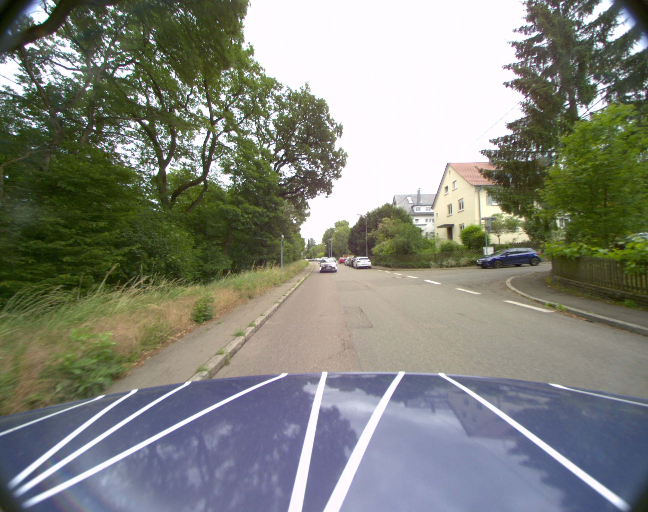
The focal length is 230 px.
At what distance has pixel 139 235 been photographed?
913cm

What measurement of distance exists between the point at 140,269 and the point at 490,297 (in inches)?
511

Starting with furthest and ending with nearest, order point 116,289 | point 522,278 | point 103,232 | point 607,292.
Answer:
1. point 522,278
2. point 116,289
3. point 103,232
4. point 607,292

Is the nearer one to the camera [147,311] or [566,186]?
[147,311]

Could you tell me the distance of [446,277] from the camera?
45.8 feet

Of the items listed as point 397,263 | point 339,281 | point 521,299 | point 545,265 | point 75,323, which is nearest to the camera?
point 75,323

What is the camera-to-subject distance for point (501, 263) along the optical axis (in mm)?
16635

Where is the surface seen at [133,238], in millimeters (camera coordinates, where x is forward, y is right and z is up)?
(8740, -7369, 767)

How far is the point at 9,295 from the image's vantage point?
575 cm

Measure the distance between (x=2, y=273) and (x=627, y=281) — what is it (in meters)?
16.3

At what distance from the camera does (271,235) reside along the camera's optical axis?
62.0 ft

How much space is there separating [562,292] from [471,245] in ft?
52.0

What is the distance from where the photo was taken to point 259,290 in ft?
32.6

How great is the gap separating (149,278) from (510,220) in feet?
89.7

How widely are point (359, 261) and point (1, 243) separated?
23836 millimetres

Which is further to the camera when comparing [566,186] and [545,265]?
[545,265]

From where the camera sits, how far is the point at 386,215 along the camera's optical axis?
35174 mm

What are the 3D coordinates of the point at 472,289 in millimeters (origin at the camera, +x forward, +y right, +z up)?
(10028, 6478, -1350)

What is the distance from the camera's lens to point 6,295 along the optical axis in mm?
5723

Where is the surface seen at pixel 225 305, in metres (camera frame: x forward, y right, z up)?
(6.69, -2.95, -1.38)

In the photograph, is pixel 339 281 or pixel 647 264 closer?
pixel 647 264

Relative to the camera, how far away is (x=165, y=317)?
4.62 meters

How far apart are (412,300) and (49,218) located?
10.8m
